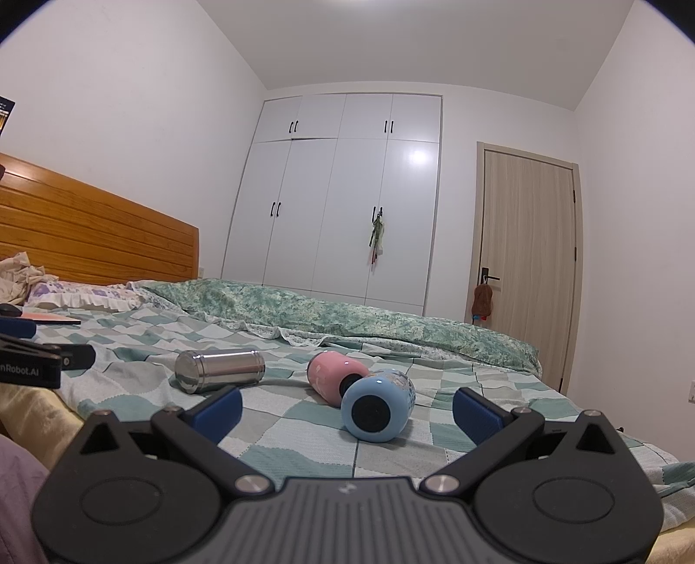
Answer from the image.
Quick one: depth of point (232, 268)? Use metres. Number only.
=> 2.69
What's the extra depth of point (247, 272) beyond point (531, 223)? Use metres. Number only.
=> 0.49
Point (531, 218) vs point (106, 148): is the first one nearer the camera?
=> nope
From where this photo was taken, how far away is point (168, 382)? Use metres. Number only.
=> 0.40
Tell me the distance from the camera to point (540, 350). Use metres. Number only.
=> 2.13
How far do you reckon point (540, 350) is from point (531, 223)? Use metres. Number only.
=> 0.98
Between point (247, 272) and point (531, 218), what's the distance? Use metres. Number only.
=> 2.38
Distance of point (232, 268) relative to point (168, 382)? Use metres. Number only.
=> 2.46
